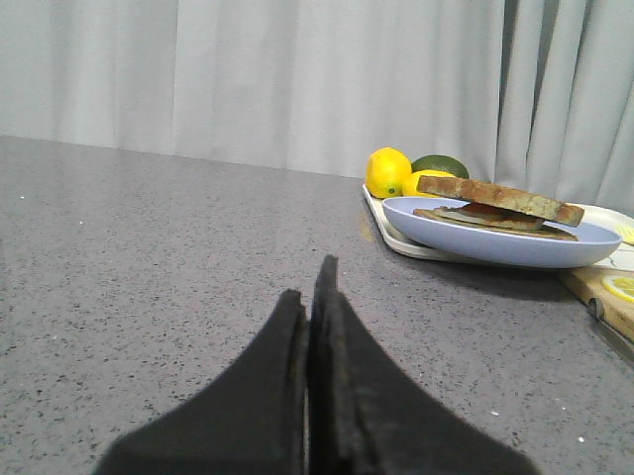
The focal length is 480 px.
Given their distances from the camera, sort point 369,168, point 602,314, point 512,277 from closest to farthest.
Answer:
point 602,314 < point 512,277 < point 369,168

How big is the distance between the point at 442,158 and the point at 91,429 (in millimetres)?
553

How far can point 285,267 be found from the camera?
1.376ft

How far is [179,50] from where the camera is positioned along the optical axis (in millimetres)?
731

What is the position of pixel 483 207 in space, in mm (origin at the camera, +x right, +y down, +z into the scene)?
(161, -8, 471)

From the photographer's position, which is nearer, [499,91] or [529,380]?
[529,380]

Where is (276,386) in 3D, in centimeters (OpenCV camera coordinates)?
(-0.6, 2.6, 7.4)

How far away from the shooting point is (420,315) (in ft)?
1.194

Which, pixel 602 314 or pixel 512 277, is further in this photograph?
pixel 512 277

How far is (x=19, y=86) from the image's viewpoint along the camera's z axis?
750 mm

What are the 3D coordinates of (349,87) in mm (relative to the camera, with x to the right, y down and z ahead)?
(49, -199, 756)

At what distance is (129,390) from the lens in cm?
25.0

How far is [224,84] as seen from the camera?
74.9cm

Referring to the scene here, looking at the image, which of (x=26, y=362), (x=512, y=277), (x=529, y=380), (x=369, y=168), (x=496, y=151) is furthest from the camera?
(x=496, y=151)

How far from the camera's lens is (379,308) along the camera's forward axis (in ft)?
1.203

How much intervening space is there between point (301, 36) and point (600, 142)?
50.6cm

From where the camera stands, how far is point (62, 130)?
2.535 feet

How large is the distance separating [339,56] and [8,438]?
65.0 cm

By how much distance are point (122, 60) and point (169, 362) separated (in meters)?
0.596

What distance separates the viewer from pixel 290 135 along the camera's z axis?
0.780 metres

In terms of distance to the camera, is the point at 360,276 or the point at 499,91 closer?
the point at 360,276

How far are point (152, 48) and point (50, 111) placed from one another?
0.634 feet

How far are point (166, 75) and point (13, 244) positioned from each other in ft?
1.364
